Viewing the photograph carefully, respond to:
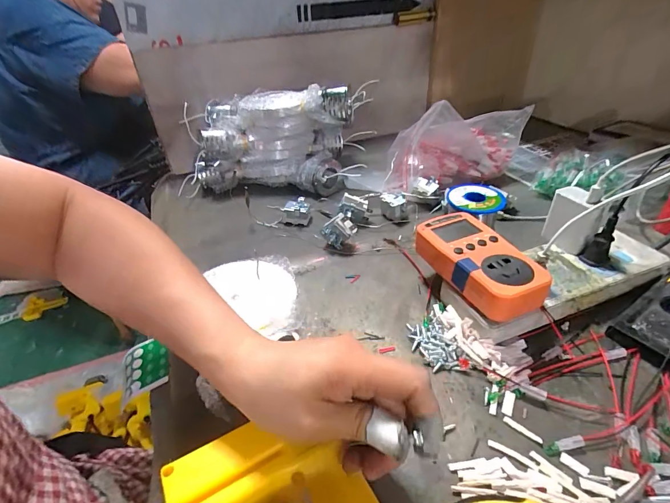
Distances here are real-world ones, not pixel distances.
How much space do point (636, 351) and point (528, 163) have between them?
1.330 ft

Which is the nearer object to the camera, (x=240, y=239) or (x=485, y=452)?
(x=485, y=452)

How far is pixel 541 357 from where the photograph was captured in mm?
308

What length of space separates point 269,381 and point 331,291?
8.38 inches

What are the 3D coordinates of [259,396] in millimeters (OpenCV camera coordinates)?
(-42, 82, 199)

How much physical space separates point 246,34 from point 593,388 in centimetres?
67.5

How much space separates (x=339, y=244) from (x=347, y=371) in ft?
0.89

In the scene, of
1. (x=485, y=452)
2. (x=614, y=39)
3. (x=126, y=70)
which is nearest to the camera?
(x=485, y=452)

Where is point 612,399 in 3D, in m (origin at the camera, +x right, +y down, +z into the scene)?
(0.221, 0.117, 0.282)

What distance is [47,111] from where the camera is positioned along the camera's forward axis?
2.803ft

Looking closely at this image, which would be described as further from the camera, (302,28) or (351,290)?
(302,28)

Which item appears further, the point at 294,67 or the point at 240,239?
the point at 294,67

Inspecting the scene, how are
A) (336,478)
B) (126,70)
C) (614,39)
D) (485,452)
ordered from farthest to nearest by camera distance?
(126,70) → (614,39) → (485,452) → (336,478)

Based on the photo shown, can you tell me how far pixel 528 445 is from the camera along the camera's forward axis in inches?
10.04

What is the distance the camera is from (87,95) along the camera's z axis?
0.85 metres

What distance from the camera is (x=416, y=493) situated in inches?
9.31

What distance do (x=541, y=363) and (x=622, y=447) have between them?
0.241 ft

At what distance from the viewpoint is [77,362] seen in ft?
4.10

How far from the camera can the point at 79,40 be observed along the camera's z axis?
2.603ft

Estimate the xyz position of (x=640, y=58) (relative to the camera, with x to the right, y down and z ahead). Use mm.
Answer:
(560, -353, 650)

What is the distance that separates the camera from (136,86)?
0.86m

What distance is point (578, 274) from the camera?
35.0 centimetres

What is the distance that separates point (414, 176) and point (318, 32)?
0.31 m
